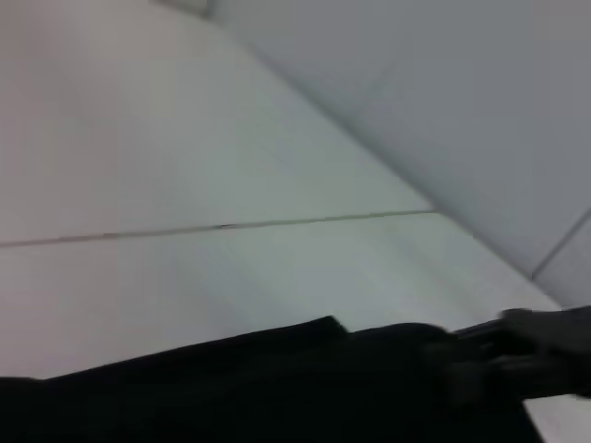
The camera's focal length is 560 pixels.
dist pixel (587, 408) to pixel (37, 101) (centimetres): 57.3
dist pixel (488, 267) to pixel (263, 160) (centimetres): 33.3
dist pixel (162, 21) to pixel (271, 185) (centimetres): 43.7
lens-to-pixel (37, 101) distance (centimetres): 47.2
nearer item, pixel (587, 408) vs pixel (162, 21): pixel (587, 408)
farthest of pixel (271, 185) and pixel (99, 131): pixel (271, 185)
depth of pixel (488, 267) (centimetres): 73.8
